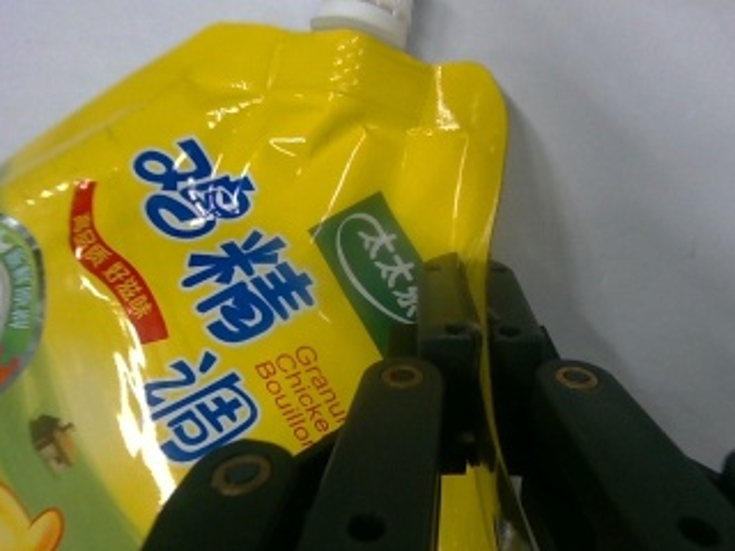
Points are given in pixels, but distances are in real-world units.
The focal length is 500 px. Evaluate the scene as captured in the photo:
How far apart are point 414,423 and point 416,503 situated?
0.043 feet

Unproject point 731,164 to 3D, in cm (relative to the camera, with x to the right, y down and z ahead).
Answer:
(8.9, -2.7, 11.4)

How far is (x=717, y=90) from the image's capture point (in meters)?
0.115

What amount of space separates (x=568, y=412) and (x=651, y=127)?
8.9 centimetres

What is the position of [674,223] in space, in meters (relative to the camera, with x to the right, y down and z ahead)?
(0.076, -0.013, 0.117)

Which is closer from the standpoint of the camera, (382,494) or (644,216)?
(382,494)

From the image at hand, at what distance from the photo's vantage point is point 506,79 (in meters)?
0.124

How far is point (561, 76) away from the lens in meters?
0.123

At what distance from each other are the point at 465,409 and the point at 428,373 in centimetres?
1.2

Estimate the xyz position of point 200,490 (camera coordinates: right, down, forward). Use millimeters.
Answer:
(-18, 24, 56)

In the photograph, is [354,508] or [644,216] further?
[644,216]

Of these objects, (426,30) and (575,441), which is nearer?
(575,441)

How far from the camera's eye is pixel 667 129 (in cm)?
11.7

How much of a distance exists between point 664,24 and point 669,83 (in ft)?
0.052

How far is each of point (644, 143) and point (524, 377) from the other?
0.256ft

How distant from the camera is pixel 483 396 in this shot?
0.078 meters

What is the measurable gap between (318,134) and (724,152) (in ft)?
0.321

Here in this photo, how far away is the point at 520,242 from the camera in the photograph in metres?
0.133

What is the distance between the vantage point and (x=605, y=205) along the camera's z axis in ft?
0.401

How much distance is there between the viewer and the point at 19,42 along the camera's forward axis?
0.529 ft

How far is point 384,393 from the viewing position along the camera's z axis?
70 millimetres
